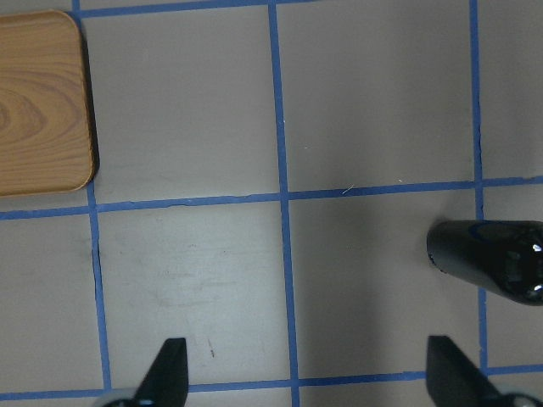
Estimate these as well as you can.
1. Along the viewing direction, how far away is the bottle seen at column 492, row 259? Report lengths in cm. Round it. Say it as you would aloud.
Thirty-five centimetres.
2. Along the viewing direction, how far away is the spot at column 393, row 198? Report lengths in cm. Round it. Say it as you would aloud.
Forty-nine centimetres.
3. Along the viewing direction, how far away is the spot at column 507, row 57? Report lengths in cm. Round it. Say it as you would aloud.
Forty-eight centimetres.
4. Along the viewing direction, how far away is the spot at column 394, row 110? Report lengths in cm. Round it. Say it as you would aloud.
Forty-eight centimetres.
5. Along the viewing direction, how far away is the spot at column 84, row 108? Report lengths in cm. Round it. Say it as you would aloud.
Forty-eight centimetres.
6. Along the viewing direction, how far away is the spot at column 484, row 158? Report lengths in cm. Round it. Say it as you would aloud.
Forty-nine centimetres.
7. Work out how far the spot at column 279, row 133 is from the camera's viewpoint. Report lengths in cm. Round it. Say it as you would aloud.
Forty-nine centimetres.
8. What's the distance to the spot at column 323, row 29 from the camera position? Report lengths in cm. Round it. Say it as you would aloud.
Forty-eight centimetres.
